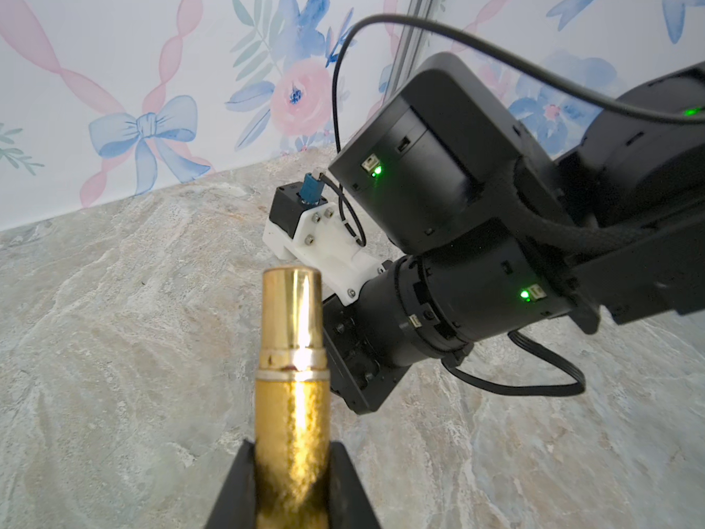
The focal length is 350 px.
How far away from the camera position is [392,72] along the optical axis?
71.5cm

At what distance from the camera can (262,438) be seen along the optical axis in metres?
0.078

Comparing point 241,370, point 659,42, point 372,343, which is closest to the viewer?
point 372,343

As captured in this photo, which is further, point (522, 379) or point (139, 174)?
point (139, 174)

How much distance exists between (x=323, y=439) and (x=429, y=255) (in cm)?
12.8

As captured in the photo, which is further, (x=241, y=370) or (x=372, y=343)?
(x=241, y=370)

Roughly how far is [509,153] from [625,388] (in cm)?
38.2

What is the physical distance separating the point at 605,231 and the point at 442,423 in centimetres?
23.8

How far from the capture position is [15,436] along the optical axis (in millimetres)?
224

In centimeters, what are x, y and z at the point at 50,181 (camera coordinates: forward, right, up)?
(37.0, -36.6, 9.4)

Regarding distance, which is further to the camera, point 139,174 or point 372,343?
point 139,174

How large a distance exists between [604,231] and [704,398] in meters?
0.427

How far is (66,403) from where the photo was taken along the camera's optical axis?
9.82 inches

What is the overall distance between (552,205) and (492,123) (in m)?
0.038

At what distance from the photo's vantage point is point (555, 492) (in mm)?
322

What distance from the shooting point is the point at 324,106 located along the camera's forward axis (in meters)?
0.636

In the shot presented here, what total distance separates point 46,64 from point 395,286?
0.410m

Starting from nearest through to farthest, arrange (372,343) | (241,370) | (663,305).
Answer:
(663,305)
(372,343)
(241,370)

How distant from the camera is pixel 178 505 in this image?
23.2cm

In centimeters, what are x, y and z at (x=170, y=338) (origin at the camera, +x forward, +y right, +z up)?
(31.3, -17.4, -6.6)

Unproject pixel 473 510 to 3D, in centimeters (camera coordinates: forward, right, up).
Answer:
(29.3, 8.8, -17.5)

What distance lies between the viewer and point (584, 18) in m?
0.543

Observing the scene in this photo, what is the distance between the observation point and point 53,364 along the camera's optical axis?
0.265 metres
